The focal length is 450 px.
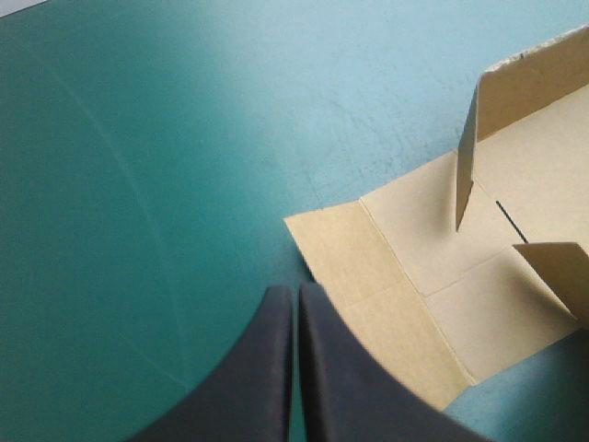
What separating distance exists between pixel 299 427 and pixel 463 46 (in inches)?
15.11

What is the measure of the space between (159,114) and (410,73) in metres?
0.26

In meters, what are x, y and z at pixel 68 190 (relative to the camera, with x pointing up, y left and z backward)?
(0.008, 0.219, -0.453)

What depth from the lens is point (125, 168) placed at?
0.45m

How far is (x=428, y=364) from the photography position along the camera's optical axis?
371mm

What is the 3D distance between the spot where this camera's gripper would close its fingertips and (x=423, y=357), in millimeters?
291

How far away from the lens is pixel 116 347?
1.313ft

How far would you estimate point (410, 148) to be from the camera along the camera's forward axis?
1.408 ft

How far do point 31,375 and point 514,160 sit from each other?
1.533ft

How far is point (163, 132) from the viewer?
0.46 m

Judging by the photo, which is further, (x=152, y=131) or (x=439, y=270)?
(x=152, y=131)

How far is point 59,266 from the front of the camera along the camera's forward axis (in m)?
0.43

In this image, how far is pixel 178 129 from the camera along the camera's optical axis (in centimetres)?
46.2

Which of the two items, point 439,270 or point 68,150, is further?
point 68,150

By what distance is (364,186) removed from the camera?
42.2 cm

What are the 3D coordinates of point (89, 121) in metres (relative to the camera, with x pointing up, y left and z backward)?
(0.080, 0.209, -0.476)

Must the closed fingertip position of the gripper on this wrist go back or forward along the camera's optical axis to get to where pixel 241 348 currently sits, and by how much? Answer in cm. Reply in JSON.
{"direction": "back", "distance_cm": 3.5}

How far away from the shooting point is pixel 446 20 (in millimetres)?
468

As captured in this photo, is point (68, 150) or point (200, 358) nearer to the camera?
point (200, 358)

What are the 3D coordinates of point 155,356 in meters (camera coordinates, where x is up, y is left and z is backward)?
(-0.136, 0.116, -0.394)

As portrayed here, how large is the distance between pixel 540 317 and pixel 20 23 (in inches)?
24.10

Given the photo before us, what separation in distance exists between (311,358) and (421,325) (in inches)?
12.62

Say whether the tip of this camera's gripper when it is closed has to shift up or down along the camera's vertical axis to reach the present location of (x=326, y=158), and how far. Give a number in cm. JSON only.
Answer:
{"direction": "up", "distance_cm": 6.9}

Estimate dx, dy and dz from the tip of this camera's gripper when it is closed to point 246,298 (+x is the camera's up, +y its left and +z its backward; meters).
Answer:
(-0.057, 0.041, -0.281)

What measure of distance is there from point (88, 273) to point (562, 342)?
40.9cm
